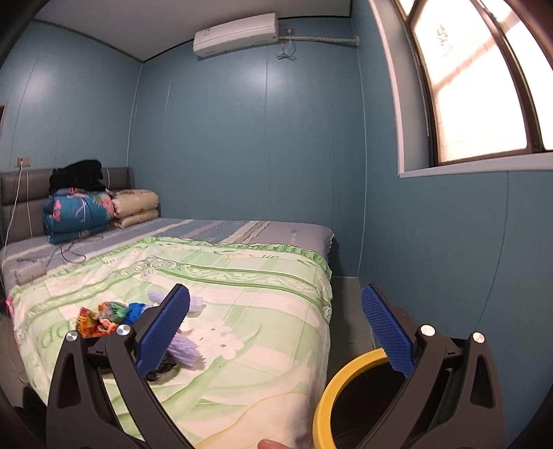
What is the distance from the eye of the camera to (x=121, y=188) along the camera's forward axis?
203.6 centimetres

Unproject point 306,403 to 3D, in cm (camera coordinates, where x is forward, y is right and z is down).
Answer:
(23.3, 4.4, 27.2)

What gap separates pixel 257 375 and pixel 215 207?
185.0 centimetres

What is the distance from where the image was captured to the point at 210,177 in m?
1.94

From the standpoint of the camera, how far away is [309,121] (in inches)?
64.89

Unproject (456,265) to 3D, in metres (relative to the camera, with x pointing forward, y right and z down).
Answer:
(0.369, 0.435, 0.101)

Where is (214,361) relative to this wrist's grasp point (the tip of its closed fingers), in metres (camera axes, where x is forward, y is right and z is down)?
(0.157, -0.103, 0.190)

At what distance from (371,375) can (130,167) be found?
9.722ft

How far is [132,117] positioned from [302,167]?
236.6 centimetres

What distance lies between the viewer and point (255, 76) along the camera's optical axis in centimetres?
166.9

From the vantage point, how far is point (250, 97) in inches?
67.71

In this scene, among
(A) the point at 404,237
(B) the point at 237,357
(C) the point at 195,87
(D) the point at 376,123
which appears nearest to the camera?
(B) the point at 237,357

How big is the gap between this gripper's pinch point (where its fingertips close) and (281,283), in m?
0.47

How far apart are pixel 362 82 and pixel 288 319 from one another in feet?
6.33

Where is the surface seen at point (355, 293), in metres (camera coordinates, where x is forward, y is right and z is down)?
(1.495, 0.602, 0.531)

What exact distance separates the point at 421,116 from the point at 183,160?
6.813 feet

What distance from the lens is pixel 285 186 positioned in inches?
70.72

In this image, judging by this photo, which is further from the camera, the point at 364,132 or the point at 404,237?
the point at 364,132

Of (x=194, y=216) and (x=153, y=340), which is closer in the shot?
(x=153, y=340)

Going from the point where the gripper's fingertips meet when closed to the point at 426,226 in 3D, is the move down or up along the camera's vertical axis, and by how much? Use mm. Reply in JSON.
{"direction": "up", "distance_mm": 30}

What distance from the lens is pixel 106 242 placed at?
1.12m

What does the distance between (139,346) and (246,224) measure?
167.8cm

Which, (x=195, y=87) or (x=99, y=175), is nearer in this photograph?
(x=99, y=175)

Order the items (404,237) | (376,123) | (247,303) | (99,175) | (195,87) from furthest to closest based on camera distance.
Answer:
(195,87) → (99,175) → (376,123) → (404,237) → (247,303)

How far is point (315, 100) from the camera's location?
160.1 cm

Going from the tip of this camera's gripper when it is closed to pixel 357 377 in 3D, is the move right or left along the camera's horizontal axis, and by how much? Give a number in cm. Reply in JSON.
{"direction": "right", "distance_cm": 12.2}

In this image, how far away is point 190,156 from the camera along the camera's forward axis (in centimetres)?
195.6
